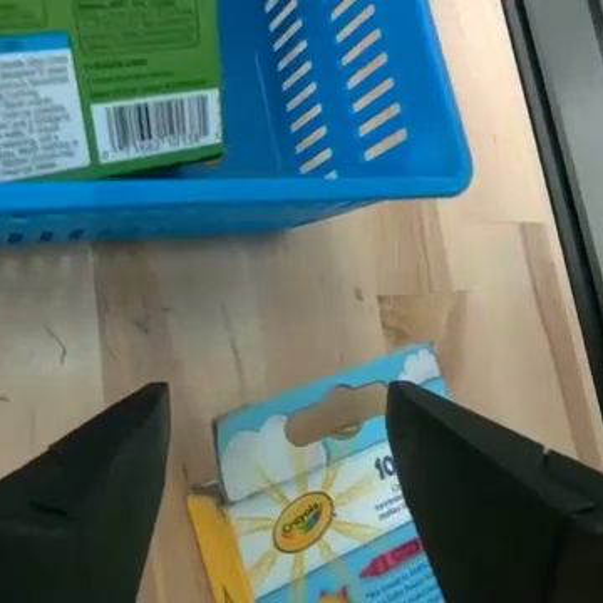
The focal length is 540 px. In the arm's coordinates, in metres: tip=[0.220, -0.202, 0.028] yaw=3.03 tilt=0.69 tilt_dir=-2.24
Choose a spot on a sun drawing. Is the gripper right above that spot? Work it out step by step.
Sun drawing: at (337, 501)
Spot straight below the gripper: (250, 404)
Error right in the picture ≈ 0.020 m
Error up in the picture ≈ -0.021 m
Picture right, in the arm's axes = (cos(yaw), sin(yaw)) = (cos(3.03), sin(3.03)) = (-0.994, 0.111)
Picture up, in the arm's axes = (-sin(yaw), cos(yaw)) = (-0.111, -0.994)
Move = error right * picture right + error up * picture up = 0.020 * (-0.994, 0.111) + (-0.021) * (-0.111, -0.994) = (-0.018, 0.023) m
Target = tip + move = (0.220, -0.202) + (-0.018, 0.023) = (0.202, -0.179) m
Length of the move = sqrt((-0.018)^2 + 0.023^2) = 0.029 m
Lined up (within 0.02 m)? 0.029 >= 0.02, so no
